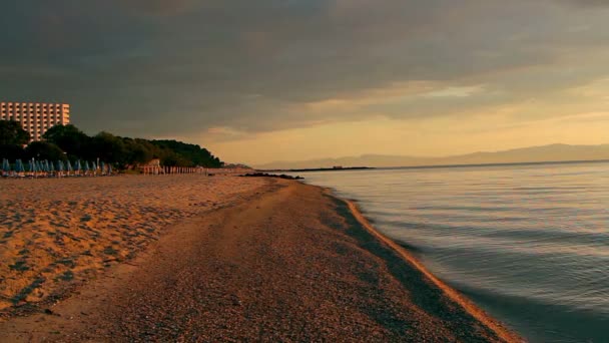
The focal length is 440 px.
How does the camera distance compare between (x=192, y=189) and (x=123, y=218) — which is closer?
(x=123, y=218)

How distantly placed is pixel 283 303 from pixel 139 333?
2.19 meters

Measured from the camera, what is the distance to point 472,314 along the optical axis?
22.0 feet

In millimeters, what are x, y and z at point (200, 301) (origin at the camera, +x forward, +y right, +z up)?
(6836, -1625, -2033)

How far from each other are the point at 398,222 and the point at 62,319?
16.2 m

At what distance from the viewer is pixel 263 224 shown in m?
16.2

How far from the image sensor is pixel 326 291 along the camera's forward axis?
7562 mm

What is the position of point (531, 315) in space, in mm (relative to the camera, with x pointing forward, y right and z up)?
(7375, 3837, -2431)

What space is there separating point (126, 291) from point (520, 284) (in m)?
7.97

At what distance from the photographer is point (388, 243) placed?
1333 cm

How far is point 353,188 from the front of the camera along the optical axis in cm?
5741

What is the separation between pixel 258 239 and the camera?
1284 centimetres

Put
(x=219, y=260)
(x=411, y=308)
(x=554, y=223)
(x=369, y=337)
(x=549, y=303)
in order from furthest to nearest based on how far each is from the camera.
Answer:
(x=554, y=223)
(x=219, y=260)
(x=549, y=303)
(x=411, y=308)
(x=369, y=337)

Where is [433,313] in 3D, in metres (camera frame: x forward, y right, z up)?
(6.60, 1.95, -2.15)

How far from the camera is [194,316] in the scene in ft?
20.1

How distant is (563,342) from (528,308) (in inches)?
62.0

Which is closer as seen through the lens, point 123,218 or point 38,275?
point 38,275

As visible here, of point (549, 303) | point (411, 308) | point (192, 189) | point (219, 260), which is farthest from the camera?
point (192, 189)

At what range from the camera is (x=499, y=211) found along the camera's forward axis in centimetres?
2378

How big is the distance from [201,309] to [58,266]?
12.7 ft

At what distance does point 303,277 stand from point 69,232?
650cm

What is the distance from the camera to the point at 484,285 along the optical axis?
936cm
